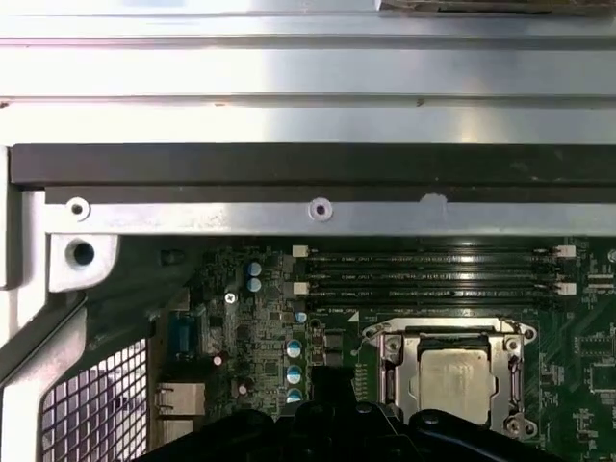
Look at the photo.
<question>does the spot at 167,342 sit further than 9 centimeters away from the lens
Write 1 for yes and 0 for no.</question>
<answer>1</answer>
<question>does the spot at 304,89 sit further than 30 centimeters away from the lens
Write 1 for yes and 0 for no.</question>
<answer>0</answer>
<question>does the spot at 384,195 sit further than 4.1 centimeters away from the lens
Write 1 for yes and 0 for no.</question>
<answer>1</answer>
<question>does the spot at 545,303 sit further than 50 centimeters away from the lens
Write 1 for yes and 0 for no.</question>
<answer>0</answer>
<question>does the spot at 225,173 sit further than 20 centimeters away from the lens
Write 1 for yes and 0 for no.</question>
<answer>0</answer>
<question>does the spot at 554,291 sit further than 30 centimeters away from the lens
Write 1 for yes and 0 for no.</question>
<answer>0</answer>
